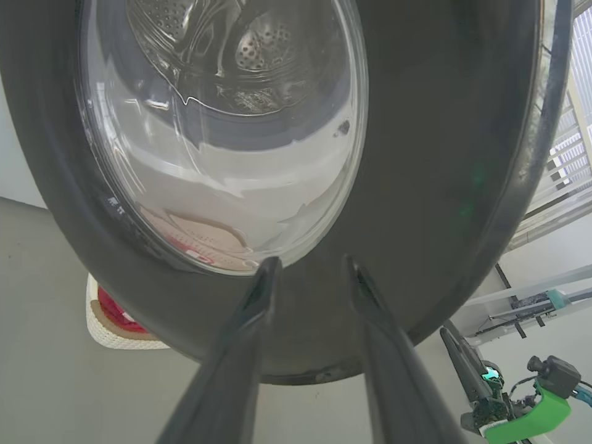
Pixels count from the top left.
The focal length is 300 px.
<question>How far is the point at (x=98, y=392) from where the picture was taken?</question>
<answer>488 millimetres</answer>
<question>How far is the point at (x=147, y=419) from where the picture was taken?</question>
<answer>515 millimetres</answer>
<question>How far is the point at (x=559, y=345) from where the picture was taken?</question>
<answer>1138 millimetres</answer>
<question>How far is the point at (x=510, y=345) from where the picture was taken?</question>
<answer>1254 millimetres</answer>
